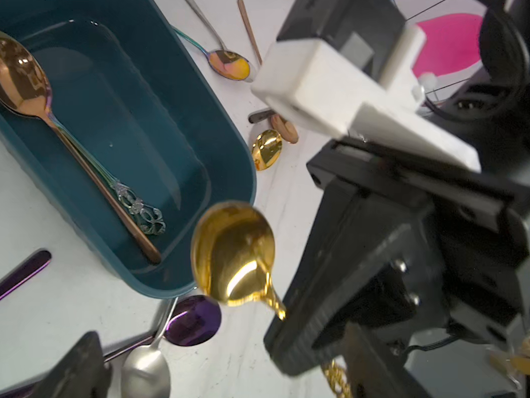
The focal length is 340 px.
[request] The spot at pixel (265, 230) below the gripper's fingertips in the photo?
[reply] No.
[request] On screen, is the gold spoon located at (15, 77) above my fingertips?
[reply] Yes.
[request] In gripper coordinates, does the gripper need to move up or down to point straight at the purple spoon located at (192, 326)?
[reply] In the tool frame, pointing straight at the purple spoon located at (192, 326) requires the gripper to move down.
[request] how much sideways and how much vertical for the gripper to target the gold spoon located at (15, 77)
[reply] Lining up the fingers on the gold spoon located at (15, 77) means moving them 141 millimeters left and 24 millimeters up.
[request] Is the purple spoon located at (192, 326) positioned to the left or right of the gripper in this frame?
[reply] In this image, the purple spoon located at (192, 326) sits on the gripper's left.
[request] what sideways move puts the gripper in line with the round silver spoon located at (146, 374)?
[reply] Compared with the fingertips, the round silver spoon located at (146, 374) sits off to the side by 61 millimeters left.
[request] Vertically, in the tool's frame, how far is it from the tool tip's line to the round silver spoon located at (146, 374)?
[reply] Aligning the fingers with the round silver spoon located at (146, 374), as seen in the wrist camera, takes a vertical move of 199 millimeters down.
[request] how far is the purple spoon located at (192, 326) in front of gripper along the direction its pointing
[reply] Counting only the direction the gripper points, the purple spoon located at (192, 326) is ahead of the jaw tips by 145 millimeters.
